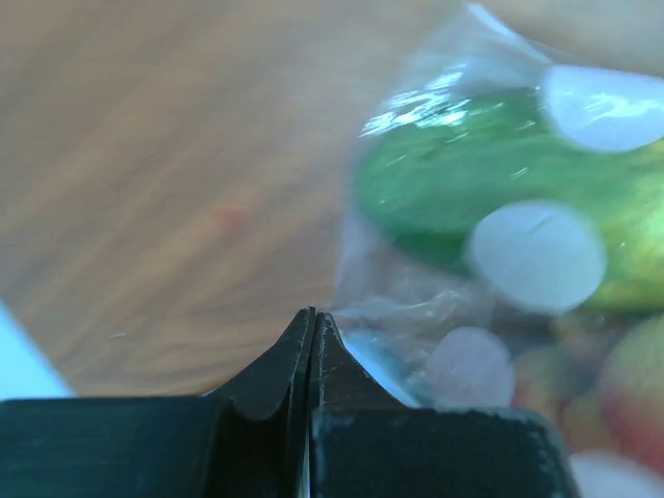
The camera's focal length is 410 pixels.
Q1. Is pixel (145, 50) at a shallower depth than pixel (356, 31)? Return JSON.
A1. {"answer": false}

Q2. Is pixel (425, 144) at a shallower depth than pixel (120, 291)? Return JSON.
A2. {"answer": true}

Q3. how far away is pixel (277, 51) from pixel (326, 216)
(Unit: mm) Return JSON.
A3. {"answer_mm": 69}

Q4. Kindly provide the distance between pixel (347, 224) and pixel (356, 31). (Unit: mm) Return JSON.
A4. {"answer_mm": 75}

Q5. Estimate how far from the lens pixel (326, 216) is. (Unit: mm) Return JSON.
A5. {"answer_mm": 179}

